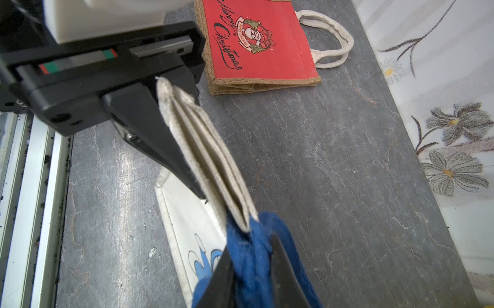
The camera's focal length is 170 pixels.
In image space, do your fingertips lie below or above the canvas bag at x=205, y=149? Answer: below
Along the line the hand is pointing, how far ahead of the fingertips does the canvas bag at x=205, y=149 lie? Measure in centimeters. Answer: roughly 1.7 centimeters
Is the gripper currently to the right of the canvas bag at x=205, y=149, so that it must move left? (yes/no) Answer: yes
